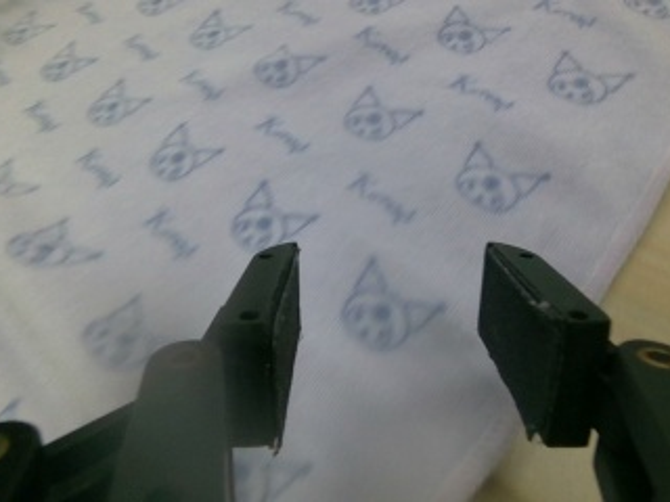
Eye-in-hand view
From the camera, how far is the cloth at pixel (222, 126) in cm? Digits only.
20.1
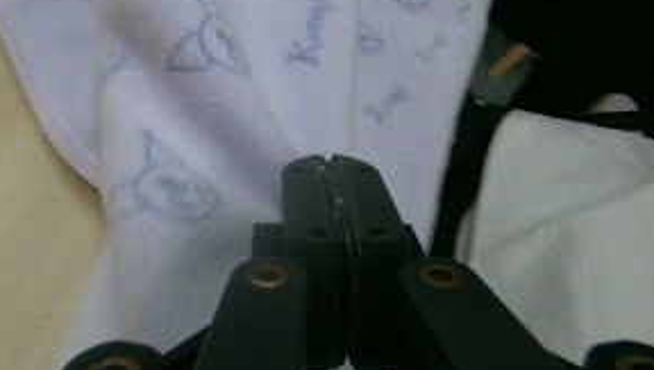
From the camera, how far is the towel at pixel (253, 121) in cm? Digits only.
12.4
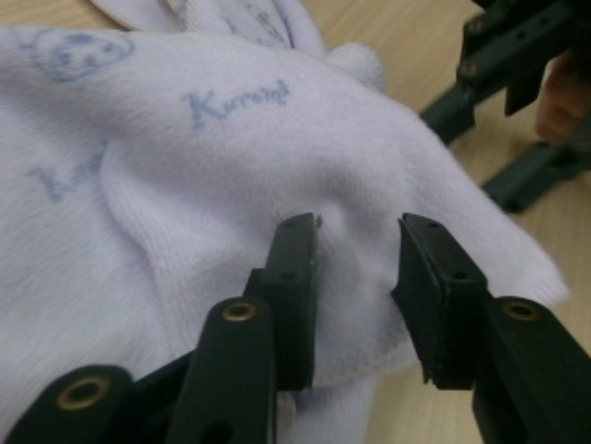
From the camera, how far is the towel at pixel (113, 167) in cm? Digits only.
13.0
